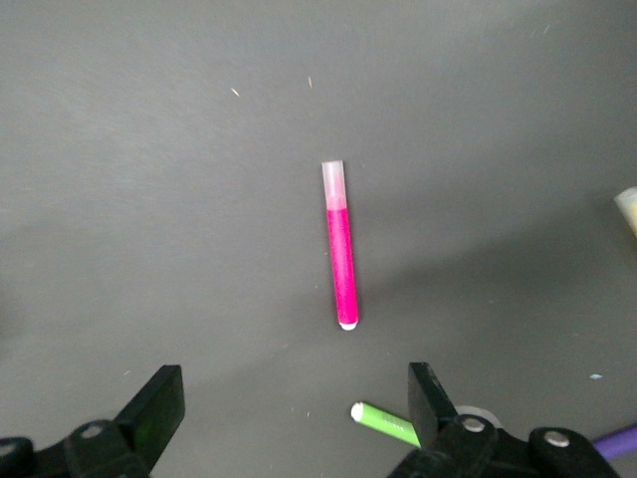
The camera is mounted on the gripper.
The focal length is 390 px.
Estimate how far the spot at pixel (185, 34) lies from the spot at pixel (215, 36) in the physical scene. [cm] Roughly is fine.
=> roughly 2 cm
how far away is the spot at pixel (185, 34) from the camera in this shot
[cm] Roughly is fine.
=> roughly 27 cm
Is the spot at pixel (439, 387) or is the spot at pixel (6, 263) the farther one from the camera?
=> the spot at pixel (6, 263)
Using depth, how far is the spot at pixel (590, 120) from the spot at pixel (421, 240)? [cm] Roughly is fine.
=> roughly 15 cm
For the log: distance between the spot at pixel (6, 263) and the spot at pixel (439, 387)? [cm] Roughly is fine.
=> roughly 34 cm
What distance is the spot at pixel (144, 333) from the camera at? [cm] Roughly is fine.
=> roughly 32 cm
